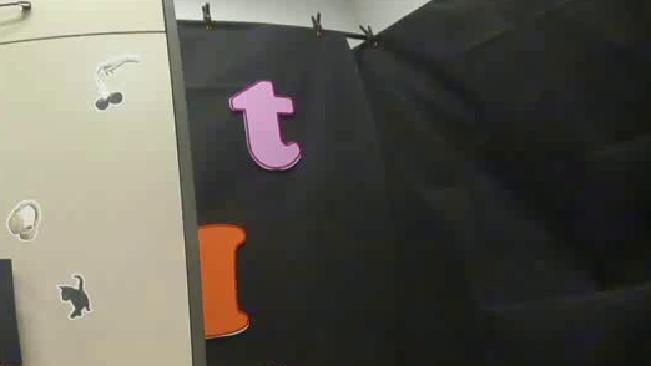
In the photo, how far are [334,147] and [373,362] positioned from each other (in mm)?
660

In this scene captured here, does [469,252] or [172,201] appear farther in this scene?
[469,252]

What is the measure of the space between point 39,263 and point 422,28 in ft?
3.688

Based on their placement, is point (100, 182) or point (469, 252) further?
point (469, 252)

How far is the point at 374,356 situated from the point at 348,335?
122 millimetres

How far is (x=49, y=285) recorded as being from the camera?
0.363 m

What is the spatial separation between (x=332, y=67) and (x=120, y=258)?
2.975ft

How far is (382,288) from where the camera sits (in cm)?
104.9

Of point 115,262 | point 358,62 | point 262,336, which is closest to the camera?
point 115,262

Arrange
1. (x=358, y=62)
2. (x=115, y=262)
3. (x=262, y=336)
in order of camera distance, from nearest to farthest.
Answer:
1. (x=115, y=262)
2. (x=262, y=336)
3. (x=358, y=62)

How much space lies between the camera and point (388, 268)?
1068mm

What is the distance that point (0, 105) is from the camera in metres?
0.378

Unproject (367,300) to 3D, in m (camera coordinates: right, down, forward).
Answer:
(0.129, 0.339, 1.022)

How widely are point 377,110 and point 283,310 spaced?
0.682 m

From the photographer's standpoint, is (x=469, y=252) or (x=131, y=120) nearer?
(x=131, y=120)

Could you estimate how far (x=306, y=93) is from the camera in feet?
3.525

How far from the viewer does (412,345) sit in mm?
974

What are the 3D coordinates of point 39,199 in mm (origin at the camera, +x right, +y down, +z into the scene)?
(-332, 18, 379)

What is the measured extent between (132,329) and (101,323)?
3.9 centimetres

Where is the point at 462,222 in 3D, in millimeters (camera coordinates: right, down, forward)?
(345, 94, 941)

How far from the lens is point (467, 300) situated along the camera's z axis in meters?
0.890

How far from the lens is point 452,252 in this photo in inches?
37.30

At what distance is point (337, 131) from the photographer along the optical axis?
1.085 metres
